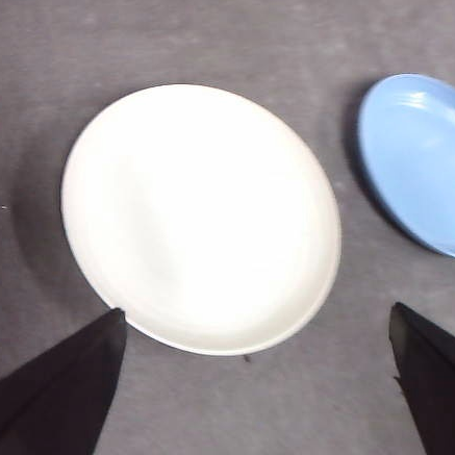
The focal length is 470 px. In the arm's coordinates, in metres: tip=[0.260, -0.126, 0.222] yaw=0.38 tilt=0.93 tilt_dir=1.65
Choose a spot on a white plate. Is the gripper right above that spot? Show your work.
White plate: pixel (200, 215)
Where the gripper would land: (137, 407)
Offset right in the image ≈ 0.027 m
Offset up in the image ≈ 0.131 m
Image right, in the arm's axes = (cos(yaw), sin(yaw)) = (cos(0.38), sin(0.38)) = (0.929, 0.371)
Image up, in the arm's axes = (-sin(yaw), cos(yaw)) = (-0.371, 0.929)
Move = offset right * image right + offset up * image up = 0.027 * (0.929, 0.371) + 0.131 * (-0.371, 0.929) = (-0.024, 0.132) m
New position = tip + move = (0.260, -0.126) + (-0.024, 0.132) = (0.236, 0.006) m
Distance to move = sqrt((-0.024)^2 + 0.132^2) = 0.134 m
Lined up (within 0.02 m)? 0.134 >= 0.02, so no
